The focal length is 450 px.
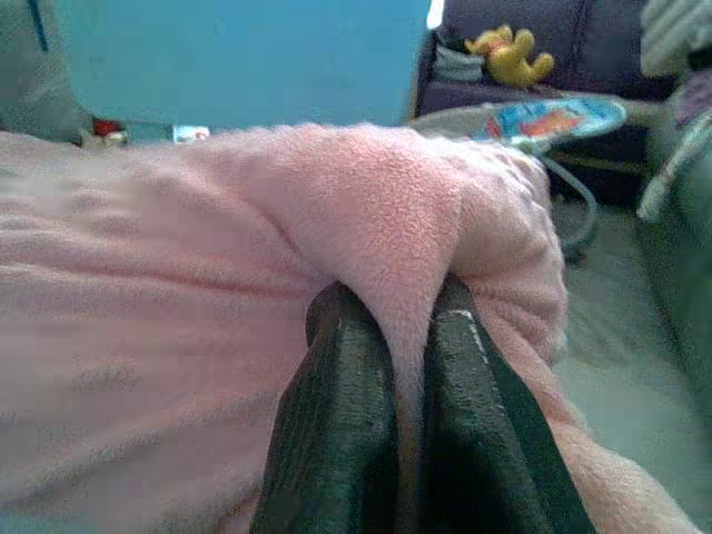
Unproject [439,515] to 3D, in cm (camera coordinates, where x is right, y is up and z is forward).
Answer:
(1.1, -3.5, 6.2)

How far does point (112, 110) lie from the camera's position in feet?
1.49

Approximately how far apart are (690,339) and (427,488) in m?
0.92

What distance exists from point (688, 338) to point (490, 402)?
0.93 meters

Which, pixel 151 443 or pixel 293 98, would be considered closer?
pixel 151 443

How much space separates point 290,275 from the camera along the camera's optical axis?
4.06 inches

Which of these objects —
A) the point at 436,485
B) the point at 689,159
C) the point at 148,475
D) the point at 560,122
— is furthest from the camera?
the point at 560,122

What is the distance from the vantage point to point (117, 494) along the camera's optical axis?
0.08 metres

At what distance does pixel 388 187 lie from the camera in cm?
8.3

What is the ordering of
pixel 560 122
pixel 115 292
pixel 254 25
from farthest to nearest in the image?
pixel 560 122, pixel 254 25, pixel 115 292

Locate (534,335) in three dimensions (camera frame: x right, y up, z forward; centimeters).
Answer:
(4.6, -2.0, 12.0)

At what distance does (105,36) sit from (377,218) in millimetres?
476

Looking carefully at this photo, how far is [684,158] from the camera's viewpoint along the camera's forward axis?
86.9 cm

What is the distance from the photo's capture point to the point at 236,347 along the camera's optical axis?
0.340 ft

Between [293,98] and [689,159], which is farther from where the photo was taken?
[689,159]

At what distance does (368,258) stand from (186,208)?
7.1cm

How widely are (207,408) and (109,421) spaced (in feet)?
0.06

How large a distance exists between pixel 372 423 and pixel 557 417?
0.177ft

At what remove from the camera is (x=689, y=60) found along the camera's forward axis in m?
1.11

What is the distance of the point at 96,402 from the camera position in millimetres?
94

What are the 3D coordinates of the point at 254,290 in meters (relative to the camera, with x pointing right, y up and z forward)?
(-0.025, -0.007, 0.108)

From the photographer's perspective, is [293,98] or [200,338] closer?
[200,338]

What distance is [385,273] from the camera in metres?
0.07
